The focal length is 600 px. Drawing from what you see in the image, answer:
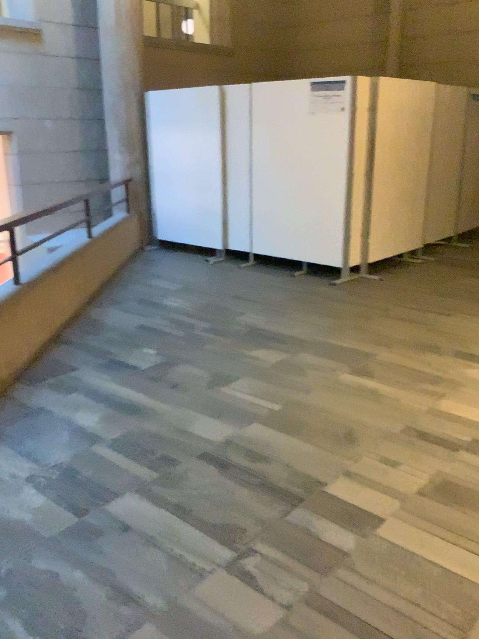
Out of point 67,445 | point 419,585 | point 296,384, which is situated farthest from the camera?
point 296,384

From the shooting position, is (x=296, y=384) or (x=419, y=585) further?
(x=296, y=384)

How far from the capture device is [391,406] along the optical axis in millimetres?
3268

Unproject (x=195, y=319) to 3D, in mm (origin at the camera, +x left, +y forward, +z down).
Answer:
(346, 4749, 3)

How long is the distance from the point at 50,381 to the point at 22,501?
49.2 inches

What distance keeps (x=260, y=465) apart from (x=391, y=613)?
0.94m

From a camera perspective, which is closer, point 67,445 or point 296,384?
point 67,445

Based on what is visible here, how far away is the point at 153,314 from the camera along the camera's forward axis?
192 inches

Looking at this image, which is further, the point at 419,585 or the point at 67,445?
the point at 67,445

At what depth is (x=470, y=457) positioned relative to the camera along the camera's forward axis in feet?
9.13

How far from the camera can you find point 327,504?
2.43 meters

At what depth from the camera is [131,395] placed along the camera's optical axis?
345 cm

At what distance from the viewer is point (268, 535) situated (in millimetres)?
2251

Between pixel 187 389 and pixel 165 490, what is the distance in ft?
3.39

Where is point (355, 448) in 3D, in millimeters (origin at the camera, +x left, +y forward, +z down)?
(-548, 2847, 610)

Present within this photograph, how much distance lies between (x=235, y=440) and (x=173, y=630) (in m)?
1.17

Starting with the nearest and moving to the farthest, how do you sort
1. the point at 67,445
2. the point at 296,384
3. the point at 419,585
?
the point at 419,585 < the point at 67,445 < the point at 296,384

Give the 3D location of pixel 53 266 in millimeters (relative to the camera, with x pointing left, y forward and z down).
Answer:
(1405, 4514, -398)

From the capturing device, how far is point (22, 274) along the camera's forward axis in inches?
157

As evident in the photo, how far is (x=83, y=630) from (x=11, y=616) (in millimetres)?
246

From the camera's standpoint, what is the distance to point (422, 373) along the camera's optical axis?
3.71 meters

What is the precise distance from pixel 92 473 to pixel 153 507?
40 centimetres

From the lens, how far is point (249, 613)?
1.89 m
